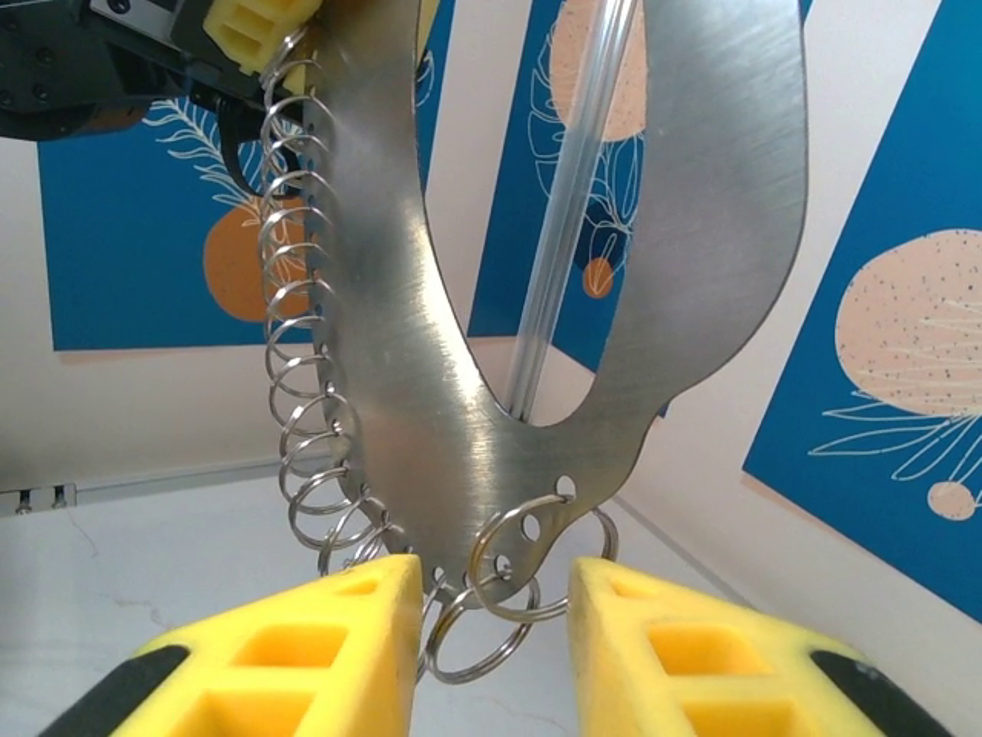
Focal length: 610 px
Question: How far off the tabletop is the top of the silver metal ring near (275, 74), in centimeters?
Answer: 44.1 cm

